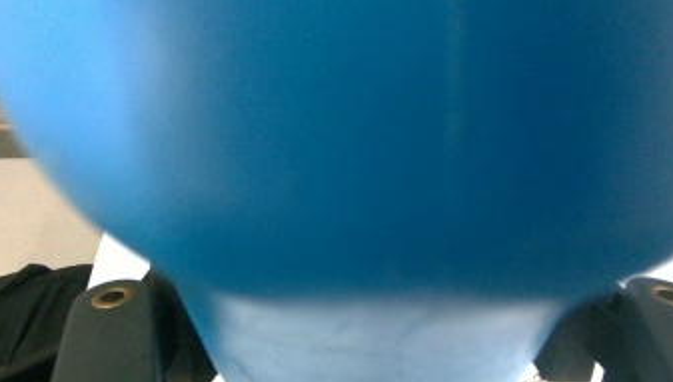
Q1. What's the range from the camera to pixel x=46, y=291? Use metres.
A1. 0.353 metres

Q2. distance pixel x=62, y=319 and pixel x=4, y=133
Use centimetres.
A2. 123.2 centimetres

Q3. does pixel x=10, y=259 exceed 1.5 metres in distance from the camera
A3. no

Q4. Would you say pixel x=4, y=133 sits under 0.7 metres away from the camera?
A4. no

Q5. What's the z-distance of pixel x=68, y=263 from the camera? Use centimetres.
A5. 98.0 centimetres

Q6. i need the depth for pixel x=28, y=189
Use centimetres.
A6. 112.2 centimetres

